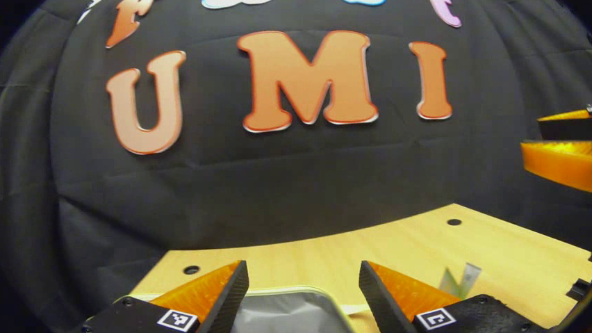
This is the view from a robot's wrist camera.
- the spot at x=210, y=280 distance from lens: 4 in
- farther from viewpoint the spot at x=314, y=70 vs the spot at x=329, y=302: the spot at x=314, y=70
- measured depth of the spot at x=255, y=293: 14 in
- the spot at x=330, y=60 camera distance: 22 in
- farther object (the spot at x=269, y=253 | the spot at x=356, y=311): the spot at x=269, y=253
- d(the spot at x=269, y=253, the spot at x=356, y=311): 15 in
